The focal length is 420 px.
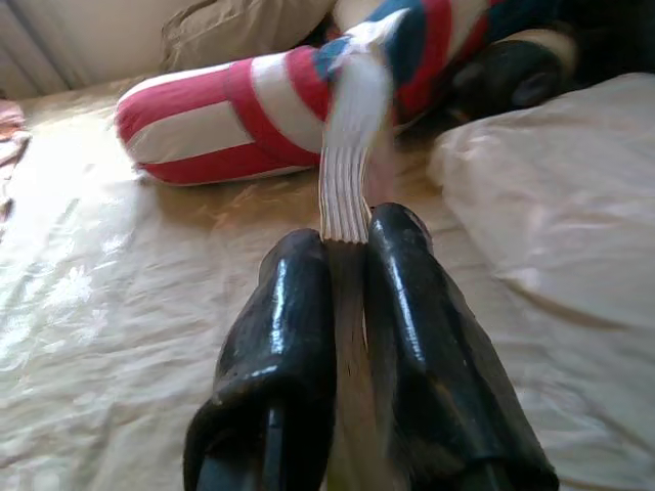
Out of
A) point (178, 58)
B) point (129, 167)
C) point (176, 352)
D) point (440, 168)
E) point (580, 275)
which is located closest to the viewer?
point (580, 275)

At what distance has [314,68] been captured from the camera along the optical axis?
0.695 metres

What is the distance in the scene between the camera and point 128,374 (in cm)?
53.7

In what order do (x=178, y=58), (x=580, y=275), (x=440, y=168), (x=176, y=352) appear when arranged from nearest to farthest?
(x=580, y=275) → (x=176, y=352) → (x=440, y=168) → (x=178, y=58)

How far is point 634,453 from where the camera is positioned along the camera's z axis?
1.177 feet

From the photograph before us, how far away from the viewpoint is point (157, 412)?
19.29 inches

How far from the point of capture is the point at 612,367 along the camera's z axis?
15.08 inches

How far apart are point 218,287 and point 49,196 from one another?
1.728 feet

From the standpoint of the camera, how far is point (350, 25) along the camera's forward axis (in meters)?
1.058

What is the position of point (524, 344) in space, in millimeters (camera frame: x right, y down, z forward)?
(236, 116, 472)

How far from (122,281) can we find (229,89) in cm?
36.9

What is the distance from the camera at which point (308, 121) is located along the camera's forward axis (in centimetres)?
70.2

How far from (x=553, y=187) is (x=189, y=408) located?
0.529 meters

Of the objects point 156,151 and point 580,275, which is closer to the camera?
point 580,275

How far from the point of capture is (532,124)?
62.0 cm

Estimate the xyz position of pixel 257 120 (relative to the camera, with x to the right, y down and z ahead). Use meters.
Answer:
(-0.110, -0.212, 0.699)

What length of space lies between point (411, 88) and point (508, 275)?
1.296 ft

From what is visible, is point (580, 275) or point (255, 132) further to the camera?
point (255, 132)

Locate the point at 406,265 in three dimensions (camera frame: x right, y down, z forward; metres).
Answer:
(0.015, 0.004, 0.070)

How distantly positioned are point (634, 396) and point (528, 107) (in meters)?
0.470

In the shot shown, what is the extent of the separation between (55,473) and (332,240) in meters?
0.537

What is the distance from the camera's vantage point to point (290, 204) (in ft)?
2.474

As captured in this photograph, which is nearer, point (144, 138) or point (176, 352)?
point (176, 352)
